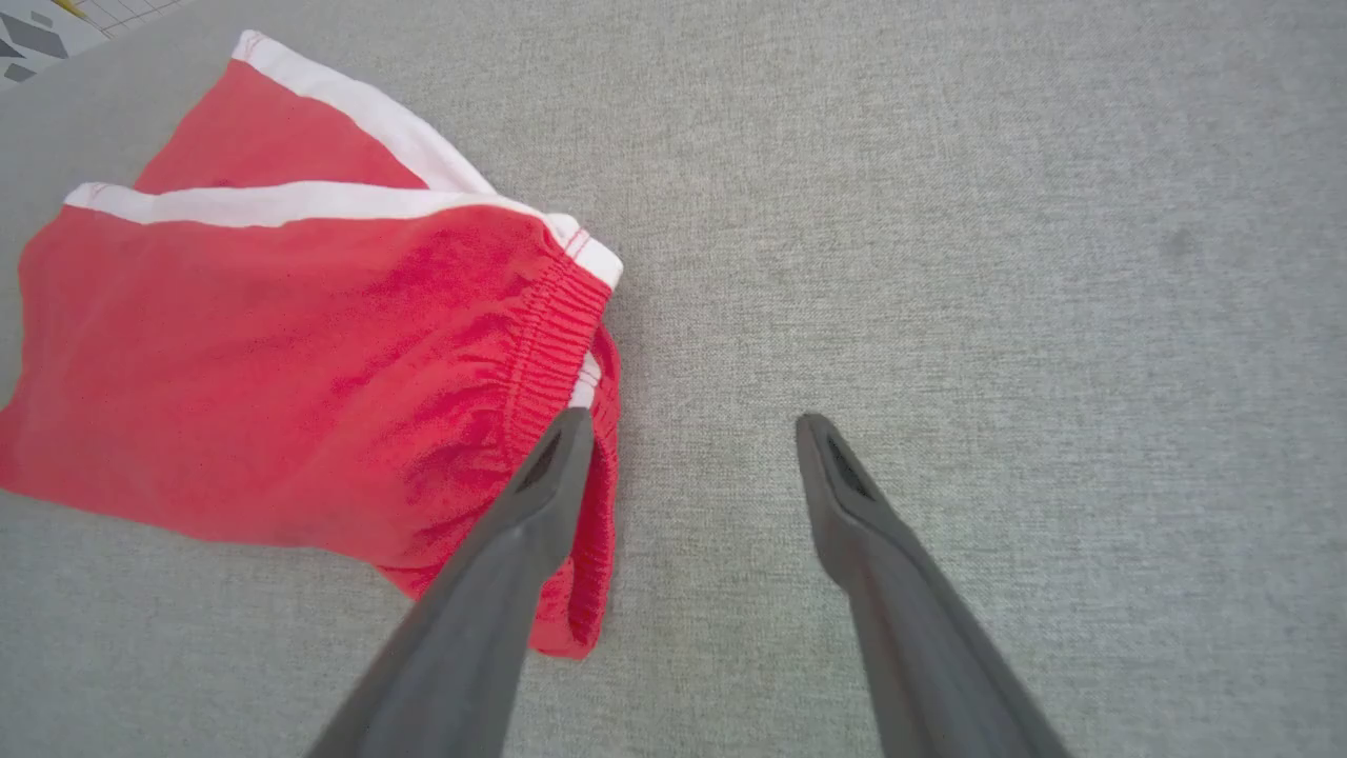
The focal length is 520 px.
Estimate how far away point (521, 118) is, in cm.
20.0
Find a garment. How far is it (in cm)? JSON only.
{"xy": [274, 367], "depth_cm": 17.2}
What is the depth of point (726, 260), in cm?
16.4
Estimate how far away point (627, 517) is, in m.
0.155
